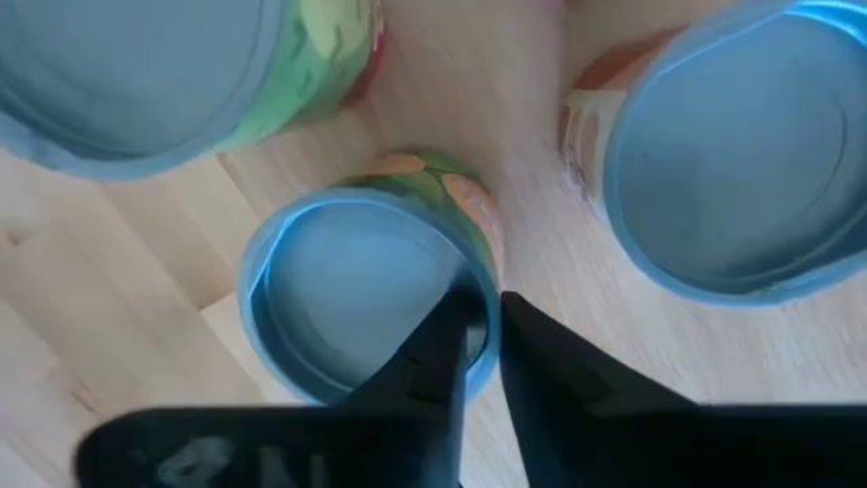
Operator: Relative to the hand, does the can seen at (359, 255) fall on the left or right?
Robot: Left.
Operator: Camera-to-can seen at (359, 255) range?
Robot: 107 millimeters.
